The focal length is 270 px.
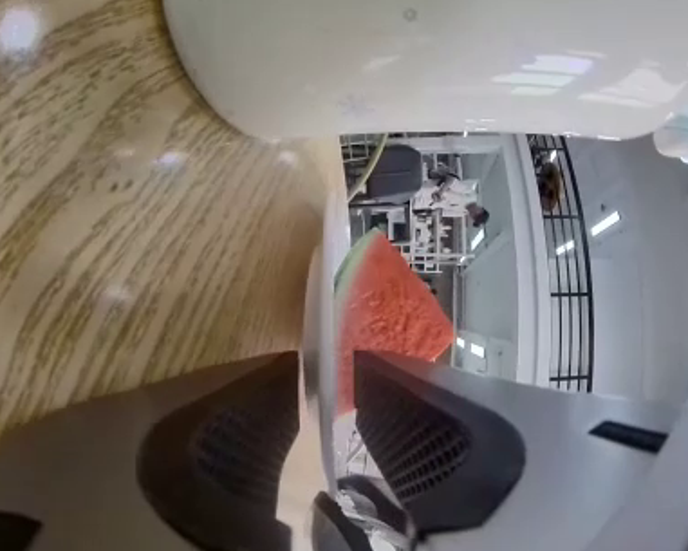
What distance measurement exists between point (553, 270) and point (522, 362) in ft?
4.922

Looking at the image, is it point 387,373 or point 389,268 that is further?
point 389,268

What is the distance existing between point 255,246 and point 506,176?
4.808m

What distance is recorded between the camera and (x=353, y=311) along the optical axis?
0.412ft

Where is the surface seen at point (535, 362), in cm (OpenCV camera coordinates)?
(266.9, 131.0, 345.8)

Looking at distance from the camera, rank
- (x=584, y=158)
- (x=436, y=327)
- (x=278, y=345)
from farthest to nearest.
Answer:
(x=584, y=158) → (x=436, y=327) → (x=278, y=345)

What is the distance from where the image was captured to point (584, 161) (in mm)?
3619

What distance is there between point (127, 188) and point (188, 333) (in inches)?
1.59

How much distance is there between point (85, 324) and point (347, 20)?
75 millimetres

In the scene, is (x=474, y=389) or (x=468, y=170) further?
(x=468, y=170)

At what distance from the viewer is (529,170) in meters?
3.696

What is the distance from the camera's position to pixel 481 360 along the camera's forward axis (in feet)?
13.893

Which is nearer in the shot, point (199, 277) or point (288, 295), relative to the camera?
point (199, 277)

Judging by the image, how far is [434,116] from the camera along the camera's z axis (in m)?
0.060

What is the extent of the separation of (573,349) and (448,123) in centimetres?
494.8

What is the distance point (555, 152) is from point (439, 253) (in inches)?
113.08

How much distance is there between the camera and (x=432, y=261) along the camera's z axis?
4353 mm

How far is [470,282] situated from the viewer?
4.647 m

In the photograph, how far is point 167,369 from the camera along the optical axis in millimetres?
72

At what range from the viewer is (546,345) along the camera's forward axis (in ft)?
11.210

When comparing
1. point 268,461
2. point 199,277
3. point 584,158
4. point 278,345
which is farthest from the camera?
point 584,158

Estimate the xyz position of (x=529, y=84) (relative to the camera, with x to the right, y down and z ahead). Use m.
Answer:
(0.040, -0.038, 0.042)

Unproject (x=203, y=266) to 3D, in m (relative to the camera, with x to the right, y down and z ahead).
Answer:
(-0.039, -0.002, 0.071)
